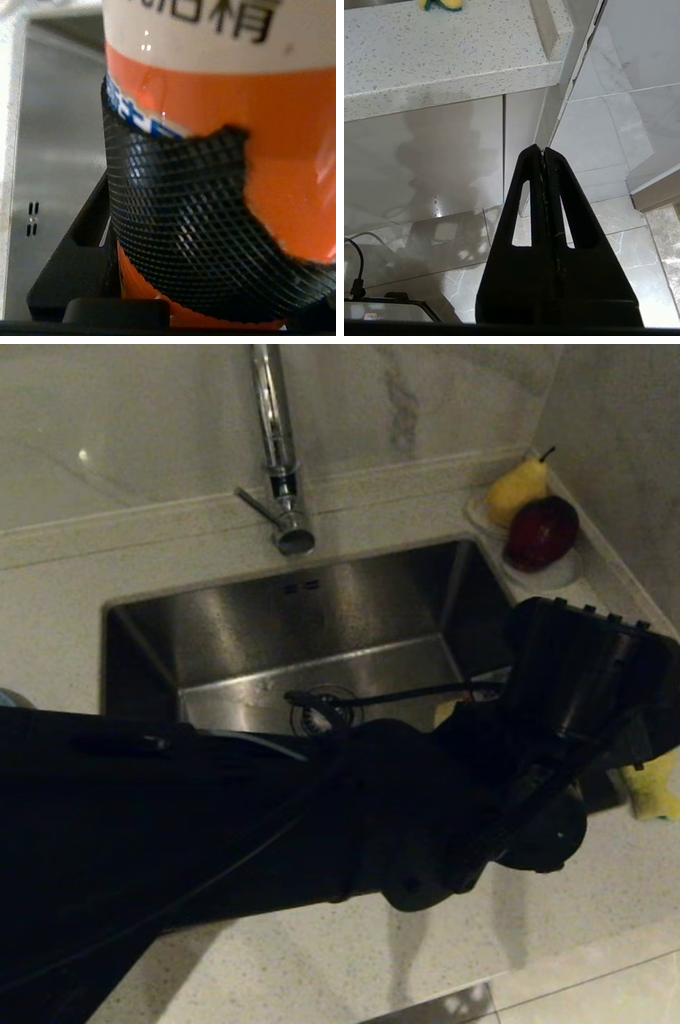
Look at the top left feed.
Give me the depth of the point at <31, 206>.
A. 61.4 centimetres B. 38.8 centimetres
B
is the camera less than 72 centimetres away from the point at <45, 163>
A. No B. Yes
B
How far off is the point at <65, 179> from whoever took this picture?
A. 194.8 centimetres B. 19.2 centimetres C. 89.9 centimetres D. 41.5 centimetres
D
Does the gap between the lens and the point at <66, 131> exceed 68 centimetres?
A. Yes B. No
B
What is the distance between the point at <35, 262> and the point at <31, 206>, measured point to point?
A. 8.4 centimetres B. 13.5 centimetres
A
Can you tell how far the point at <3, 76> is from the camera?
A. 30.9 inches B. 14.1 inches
B
